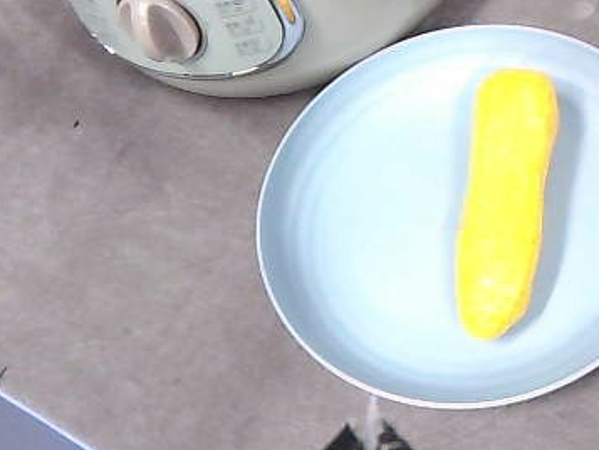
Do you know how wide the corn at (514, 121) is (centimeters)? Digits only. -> 3.4
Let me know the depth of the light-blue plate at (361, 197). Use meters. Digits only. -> 0.386
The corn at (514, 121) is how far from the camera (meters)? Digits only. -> 0.341
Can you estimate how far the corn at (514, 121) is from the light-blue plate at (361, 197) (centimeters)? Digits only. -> 8.7
